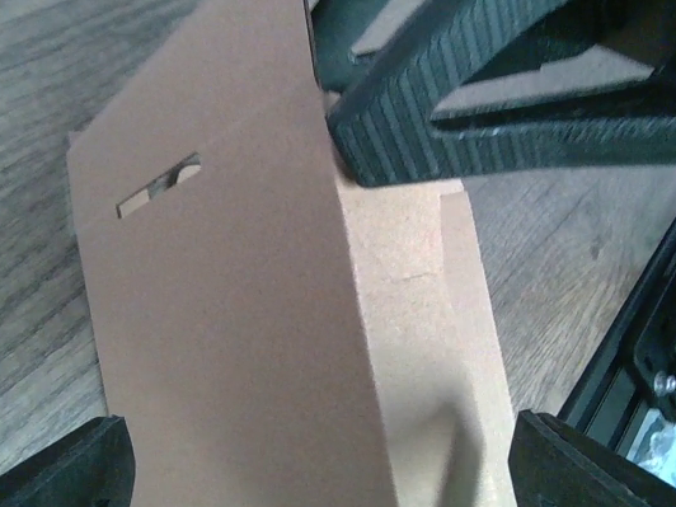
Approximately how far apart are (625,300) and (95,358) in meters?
0.338

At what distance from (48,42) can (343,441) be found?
0.621ft

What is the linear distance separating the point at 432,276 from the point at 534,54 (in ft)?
0.213

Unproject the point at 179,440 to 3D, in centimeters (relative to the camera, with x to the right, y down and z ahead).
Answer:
(-4.4, 5.1, 13.4)

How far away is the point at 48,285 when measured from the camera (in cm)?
17.5

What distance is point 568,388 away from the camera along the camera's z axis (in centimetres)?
30.8

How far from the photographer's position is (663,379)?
0.339 meters

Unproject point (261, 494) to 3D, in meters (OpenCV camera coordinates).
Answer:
(-0.017, 0.053, 0.107)

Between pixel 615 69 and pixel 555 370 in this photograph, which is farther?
pixel 615 69

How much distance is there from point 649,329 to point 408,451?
32.3 cm

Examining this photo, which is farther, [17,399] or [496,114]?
[17,399]

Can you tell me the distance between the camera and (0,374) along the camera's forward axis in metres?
0.164

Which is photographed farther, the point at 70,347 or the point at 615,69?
the point at 615,69

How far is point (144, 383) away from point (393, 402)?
94 mm

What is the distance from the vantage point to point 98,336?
17.5 cm

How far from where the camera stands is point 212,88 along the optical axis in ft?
0.355

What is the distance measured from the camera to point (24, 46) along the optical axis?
183 millimetres

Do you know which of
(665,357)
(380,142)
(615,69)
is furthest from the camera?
(615,69)

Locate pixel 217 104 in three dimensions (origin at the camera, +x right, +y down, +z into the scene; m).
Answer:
(-0.026, -0.032, 0.108)

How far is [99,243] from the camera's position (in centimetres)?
16.5

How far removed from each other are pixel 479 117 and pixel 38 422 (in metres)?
0.173

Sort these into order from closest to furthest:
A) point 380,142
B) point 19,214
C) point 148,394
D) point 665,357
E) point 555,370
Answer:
point 380,142 → point 148,394 → point 19,214 → point 555,370 → point 665,357

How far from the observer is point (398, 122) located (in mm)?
78
